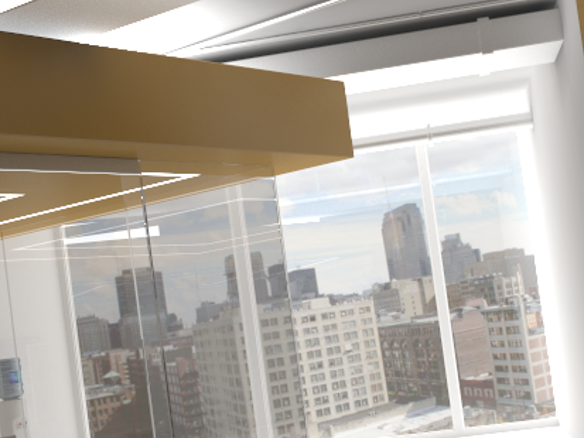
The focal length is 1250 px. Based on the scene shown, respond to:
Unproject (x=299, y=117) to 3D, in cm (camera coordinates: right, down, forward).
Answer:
(6, -86, 1082)

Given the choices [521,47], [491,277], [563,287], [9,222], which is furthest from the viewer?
[491,277]

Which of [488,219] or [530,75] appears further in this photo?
[488,219]

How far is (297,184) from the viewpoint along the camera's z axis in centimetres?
1876

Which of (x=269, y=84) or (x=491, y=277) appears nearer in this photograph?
(x=269, y=84)

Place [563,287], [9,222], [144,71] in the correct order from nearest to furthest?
[9,222], [144,71], [563,287]

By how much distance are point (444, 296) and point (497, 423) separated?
1.99m

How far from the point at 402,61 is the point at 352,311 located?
735cm

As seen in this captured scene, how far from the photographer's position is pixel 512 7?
11.8 meters

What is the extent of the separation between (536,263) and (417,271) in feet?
5.60

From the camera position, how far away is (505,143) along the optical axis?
726 inches

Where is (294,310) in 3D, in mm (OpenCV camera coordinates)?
(40, 1359, 18622)

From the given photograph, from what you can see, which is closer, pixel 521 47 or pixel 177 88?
pixel 177 88

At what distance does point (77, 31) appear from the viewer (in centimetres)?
879

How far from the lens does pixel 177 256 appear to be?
395 inches

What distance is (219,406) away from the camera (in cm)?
1014

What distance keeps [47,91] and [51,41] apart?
1.20 feet

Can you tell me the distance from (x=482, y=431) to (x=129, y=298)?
32.1 feet

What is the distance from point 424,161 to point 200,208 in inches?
340

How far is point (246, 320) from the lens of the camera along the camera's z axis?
10599mm

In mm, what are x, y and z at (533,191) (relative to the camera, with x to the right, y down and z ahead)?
(3255, -365, 17047)

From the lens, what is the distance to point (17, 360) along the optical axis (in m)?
8.56

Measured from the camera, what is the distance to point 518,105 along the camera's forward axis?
57.0 feet
